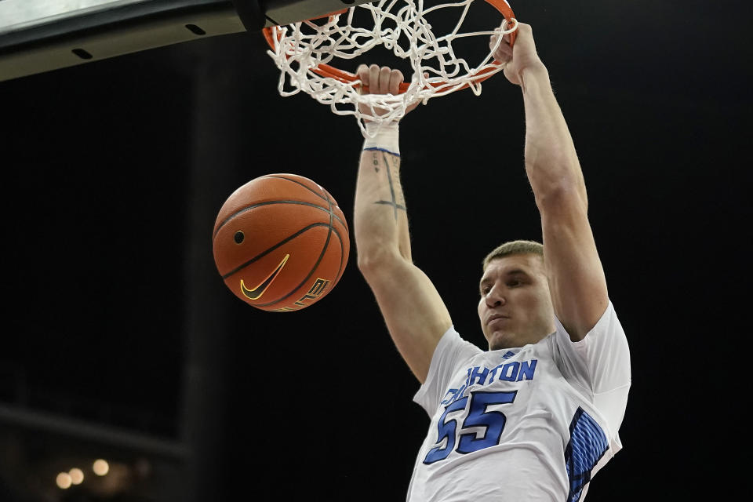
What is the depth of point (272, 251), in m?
4.62
